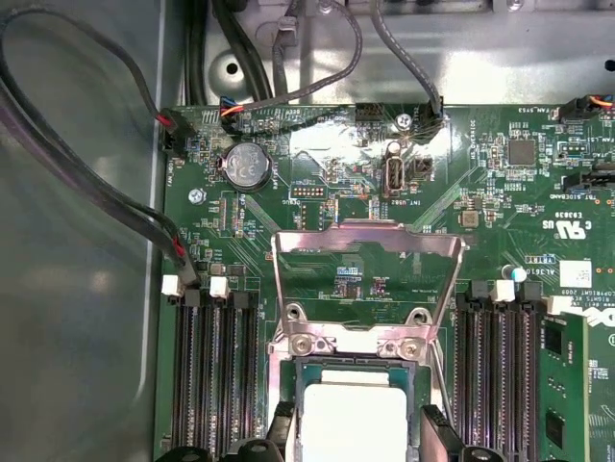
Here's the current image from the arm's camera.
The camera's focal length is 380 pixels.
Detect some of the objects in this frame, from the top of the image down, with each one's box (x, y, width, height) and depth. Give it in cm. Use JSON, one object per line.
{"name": "black cable", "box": [212, 0, 61, 101], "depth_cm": 19.4}
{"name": "black cable", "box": [186, 0, 22, 106], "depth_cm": 19.8}
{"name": "black cable", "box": [183, 0, 11, 106], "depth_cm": 20.0}
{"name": "black cable", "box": [0, 6, 196, 277], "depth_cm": 8.8}
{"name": "green circuit board", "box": [155, 104, 460, 358], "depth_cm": 16.9}
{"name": "green expansion card", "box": [155, 104, 460, 358], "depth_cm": 16.7}
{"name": "black square chip", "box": [508, 140, 28, 26], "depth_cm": 16.8}
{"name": "black memory slot", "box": [454, 304, 14, 138], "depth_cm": 16.2}
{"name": "black memory slot", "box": [194, 306, 20, 143], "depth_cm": 17.0}
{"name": "black memory slot", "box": [216, 306, 19, 149], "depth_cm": 16.9}
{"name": "black memory slot", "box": [178, 307, 14, 139], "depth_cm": 17.0}
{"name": "black memory slot", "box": [171, 308, 15, 140], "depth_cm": 17.0}
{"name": "black memory slot", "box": [239, 309, 19, 130], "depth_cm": 17.0}
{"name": "black memory slot", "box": [478, 311, 15, 137], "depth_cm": 16.0}
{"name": "black memory slot", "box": [486, 311, 16, 138], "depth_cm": 16.0}
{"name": "black memory slot", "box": [464, 312, 14, 133], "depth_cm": 16.2}
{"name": "black memory slot", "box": [504, 312, 13, 150], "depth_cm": 15.9}
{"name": "black memory slot", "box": [527, 313, 13, 148], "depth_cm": 15.7}
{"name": "black memory slot", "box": [513, 313, 15, 149], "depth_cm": 15.8}

